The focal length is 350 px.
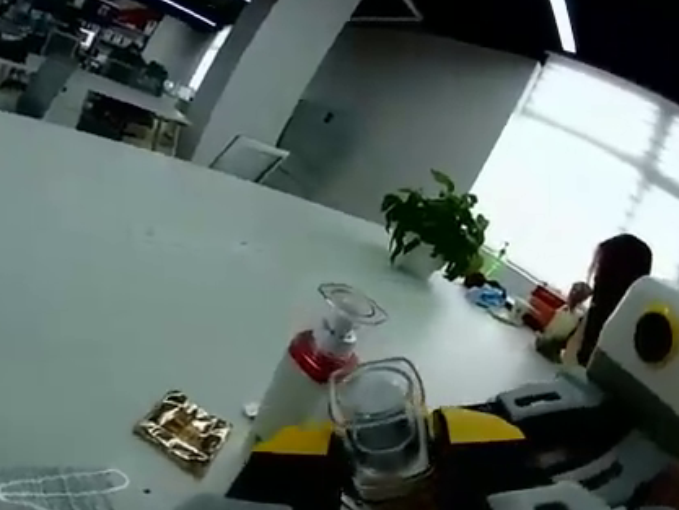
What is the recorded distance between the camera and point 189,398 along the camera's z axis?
0.873 feet

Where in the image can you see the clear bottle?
(380, 435)

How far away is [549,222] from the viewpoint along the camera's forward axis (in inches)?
84.62

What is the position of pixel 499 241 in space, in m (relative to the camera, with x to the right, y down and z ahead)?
(1.190, -0.099, 2.382)

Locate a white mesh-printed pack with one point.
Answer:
(35, 497)

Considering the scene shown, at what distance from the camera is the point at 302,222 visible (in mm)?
1067

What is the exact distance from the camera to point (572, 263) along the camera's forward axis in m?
2.017

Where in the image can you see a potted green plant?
(437,227)

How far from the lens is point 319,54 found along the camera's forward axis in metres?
2.799

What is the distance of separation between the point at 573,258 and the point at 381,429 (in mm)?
2523

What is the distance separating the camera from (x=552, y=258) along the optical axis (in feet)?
6.930

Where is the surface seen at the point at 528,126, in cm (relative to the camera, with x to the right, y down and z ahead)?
(146.7, -103.3, 228.8)

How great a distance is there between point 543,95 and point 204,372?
2958 millimetres

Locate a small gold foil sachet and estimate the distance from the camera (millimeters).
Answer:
(183,429), 231 millimeters

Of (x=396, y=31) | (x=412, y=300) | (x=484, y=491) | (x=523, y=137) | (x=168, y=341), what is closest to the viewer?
(x=484, y=491)

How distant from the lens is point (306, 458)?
0.260ft

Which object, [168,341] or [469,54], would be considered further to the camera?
[469,54]

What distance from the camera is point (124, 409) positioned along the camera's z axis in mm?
215

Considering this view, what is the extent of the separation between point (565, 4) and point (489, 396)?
226.9cm

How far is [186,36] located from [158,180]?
6.194 m

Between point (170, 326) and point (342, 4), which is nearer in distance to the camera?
point (170, 326)
